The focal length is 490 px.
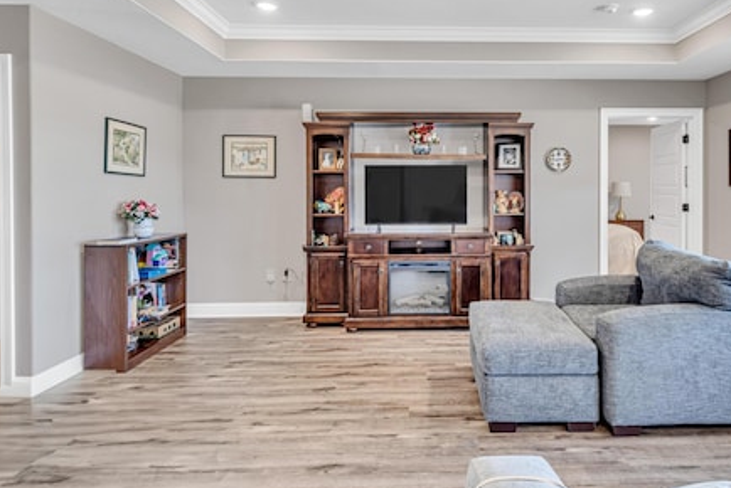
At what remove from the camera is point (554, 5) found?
355cm

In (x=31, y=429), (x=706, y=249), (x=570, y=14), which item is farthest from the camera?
(x=706, y=249)

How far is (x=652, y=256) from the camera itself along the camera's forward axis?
9.93 ft

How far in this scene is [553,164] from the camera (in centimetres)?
488

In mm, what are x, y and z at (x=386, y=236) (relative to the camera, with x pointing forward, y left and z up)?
(4667, -219, 83)

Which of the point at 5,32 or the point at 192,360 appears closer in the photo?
the point at 5,32

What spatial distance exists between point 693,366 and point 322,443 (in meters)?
1.97

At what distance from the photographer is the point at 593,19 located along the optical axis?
381 centimetres

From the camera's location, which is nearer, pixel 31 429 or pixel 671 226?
pixel 31 429

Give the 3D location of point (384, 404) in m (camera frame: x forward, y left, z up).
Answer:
(3.11, -0.14, -0.97)

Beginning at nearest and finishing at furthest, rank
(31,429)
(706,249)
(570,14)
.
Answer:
(31,429) → (570,14) → (706,249)

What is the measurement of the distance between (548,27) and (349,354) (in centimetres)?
328

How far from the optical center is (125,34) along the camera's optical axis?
3807mm

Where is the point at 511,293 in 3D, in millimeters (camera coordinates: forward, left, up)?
(4698, -1431, -477)

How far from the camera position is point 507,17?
386cm

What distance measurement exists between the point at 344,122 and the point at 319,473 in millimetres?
3223

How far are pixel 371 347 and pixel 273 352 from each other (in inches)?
30.8

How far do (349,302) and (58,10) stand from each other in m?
3.09

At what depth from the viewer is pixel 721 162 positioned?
4.42 metres

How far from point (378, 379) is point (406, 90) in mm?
2922

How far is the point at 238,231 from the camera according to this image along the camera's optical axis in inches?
209

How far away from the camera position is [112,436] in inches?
115
